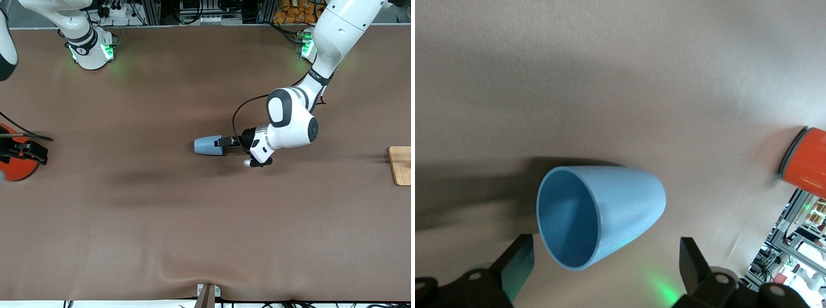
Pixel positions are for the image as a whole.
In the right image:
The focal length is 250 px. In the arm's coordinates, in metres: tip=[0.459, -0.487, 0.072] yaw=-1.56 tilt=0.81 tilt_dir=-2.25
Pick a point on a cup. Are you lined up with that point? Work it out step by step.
Cup: at (620, 205)
Spot straight below the gripper: (598, 241)
Gap right in the picture ≈ 0.028 m
Gap up in the picture ≈ 0.009 m
Picture right, in the arm's axes = (cos(yaw), sin(yaw)) = (cos(-1.56), sin(-1.56)) = (0.011, -1.000)
Picture up, in the arm's axes = (-sin(yaw), cos(yaw)) = (1.000, 0.011)
Move = gap right × picture right + gap up × picture up = 0.028 × (0.011, -1.000) + 0.009 × (1.000, 0.011) = (0.009, -0.028) m
Goal = tip + move = (0.459, -0.487) + (0.009, -0.028) = (0.468, -0.515) m
Distance to move = √(0.009² + (-0.028)²) = 0.029 m
Lined up (within 0.02 m)? 0.029 ≥ 0.02, so no
